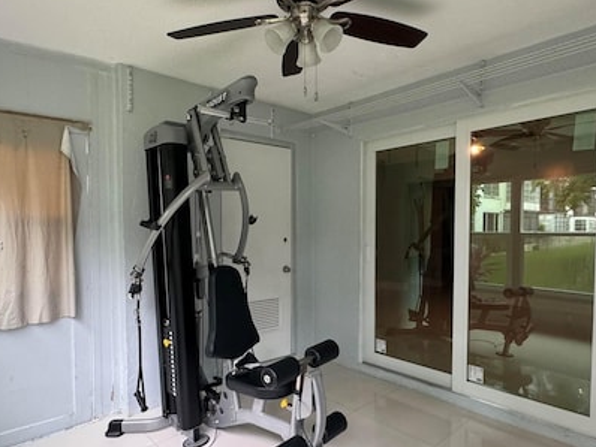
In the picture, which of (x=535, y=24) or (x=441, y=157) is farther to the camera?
(x=441, y=157)

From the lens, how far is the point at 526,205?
2.62m

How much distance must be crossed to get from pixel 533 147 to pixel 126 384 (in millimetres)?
3264

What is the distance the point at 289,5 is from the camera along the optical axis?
1.56 m

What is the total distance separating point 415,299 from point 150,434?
7.60ft

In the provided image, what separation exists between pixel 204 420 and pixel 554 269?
2.51m

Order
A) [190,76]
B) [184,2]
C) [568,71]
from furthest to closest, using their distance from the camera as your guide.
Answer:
[190,76] > [568,71] > [184,2]

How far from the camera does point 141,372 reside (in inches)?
97.5

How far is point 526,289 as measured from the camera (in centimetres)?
262

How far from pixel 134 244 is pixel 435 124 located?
246 cm

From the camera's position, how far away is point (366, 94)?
11.1 ft

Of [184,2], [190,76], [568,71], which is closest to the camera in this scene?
[184,2]

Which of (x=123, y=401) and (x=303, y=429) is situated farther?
(x=123, y=401)

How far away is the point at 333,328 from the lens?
3764 mm

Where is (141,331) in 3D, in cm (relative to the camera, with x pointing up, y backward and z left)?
(-78, -267, 113)

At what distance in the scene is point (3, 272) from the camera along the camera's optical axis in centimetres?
224

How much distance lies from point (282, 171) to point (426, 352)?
2.09 metres

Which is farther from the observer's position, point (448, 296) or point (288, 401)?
point (448, 296)

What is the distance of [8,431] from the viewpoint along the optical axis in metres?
2.23

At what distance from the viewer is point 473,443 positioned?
234cm

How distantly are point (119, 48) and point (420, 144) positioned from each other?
2329 millimetres

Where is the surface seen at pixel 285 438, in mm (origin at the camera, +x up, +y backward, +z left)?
(-1307, -2218, 80)

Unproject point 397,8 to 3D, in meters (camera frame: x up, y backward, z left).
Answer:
(1.11, -2.07, -0.51)
